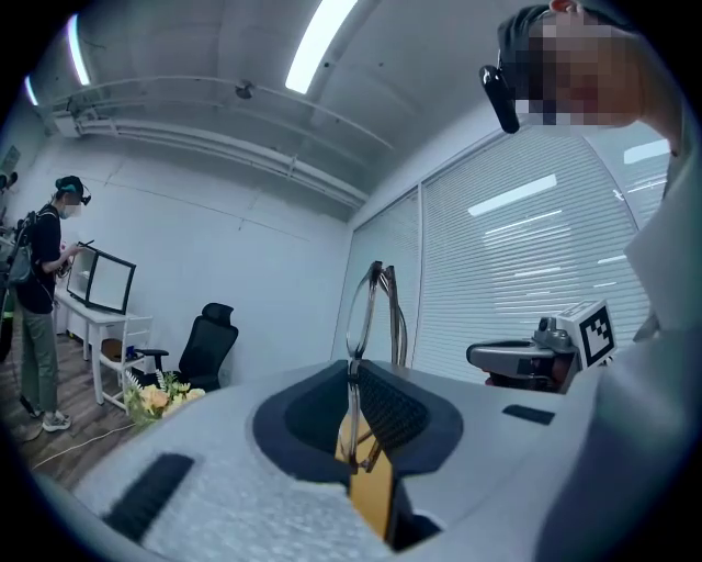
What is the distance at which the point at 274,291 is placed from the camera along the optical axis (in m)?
1.76

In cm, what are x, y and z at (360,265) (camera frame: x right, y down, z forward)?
(10.6, -14.3, 169.1)

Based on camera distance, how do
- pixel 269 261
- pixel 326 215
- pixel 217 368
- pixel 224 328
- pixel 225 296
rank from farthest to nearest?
pixel 326 215, pixel 269 261, pixel 225 296, pixel 224 328, pixel 217 368

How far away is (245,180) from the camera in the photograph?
5.700 ft

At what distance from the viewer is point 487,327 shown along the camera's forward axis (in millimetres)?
579

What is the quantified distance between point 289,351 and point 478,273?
73.78 inches

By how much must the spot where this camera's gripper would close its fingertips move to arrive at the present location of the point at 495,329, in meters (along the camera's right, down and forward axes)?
(0.606, 0.163, 0.438)

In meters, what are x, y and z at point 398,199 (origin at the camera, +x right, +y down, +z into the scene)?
(0.430, -0.705, 1.344)

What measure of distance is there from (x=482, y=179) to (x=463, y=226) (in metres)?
0.32

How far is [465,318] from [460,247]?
38.0cm

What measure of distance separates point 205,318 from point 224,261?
0.65 m

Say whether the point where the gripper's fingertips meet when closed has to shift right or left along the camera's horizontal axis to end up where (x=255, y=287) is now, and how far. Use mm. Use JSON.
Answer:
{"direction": "left", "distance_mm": 1054}

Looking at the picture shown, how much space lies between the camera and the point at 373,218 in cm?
169.5

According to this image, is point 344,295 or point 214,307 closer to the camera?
point 214,307

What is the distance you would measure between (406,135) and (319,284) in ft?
6.75

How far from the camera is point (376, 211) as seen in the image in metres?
1.61

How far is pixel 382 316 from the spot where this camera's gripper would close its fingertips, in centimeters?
112.2

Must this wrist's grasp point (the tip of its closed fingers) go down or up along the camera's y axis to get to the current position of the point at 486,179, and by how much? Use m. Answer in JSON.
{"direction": "up", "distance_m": 0.618}

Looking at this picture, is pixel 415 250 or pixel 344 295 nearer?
pixel 415 250

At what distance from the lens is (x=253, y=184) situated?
70.50 inches

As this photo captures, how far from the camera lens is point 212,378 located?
2.671ft

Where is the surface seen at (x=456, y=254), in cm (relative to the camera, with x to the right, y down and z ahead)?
(58.0, -13.5, 80.0)

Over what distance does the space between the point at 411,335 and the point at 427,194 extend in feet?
3.27

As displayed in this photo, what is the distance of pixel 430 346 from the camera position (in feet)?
2.60

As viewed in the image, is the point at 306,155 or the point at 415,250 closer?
the point at 415,250

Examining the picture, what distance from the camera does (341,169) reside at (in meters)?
2.17

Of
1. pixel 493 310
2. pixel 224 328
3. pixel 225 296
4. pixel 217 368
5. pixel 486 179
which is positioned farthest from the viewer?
pixel 225 296
